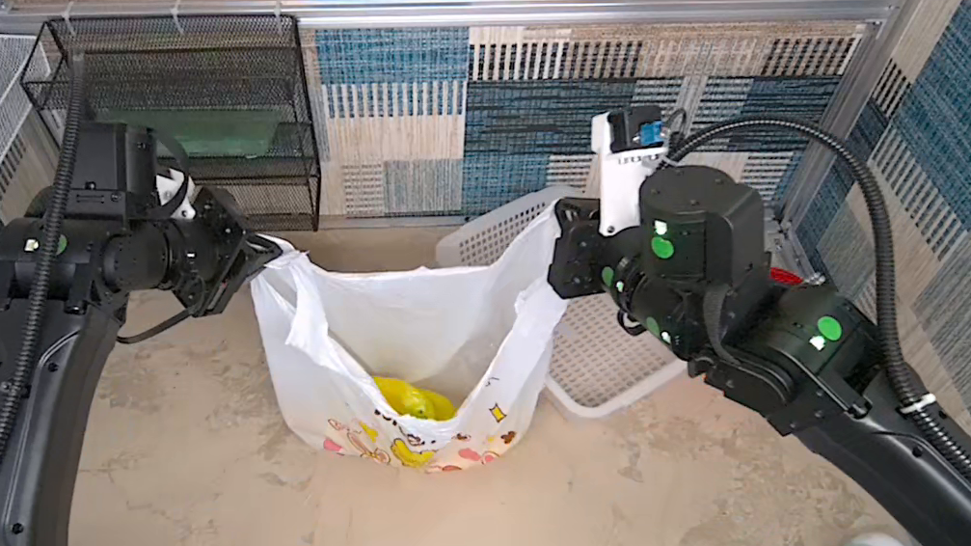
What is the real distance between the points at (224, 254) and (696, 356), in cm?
38.1
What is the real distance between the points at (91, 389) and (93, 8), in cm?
66.6
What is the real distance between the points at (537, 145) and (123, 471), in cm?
77.1
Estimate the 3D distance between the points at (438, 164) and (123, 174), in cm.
71.8
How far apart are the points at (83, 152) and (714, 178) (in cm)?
42.7
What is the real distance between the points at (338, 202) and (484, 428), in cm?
55.6
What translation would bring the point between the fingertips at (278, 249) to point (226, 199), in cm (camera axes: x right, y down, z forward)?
-2.9, -3.8, -8.5
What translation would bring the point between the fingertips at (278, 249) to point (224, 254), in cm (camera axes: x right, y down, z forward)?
-2.7, 1.0, -9.8
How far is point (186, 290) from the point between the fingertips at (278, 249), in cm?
10.6
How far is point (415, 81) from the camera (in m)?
1.076
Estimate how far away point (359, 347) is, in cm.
91.8
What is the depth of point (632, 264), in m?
0.524
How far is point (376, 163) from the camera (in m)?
1.187
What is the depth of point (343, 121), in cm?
112.4
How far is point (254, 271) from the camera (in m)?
0.665
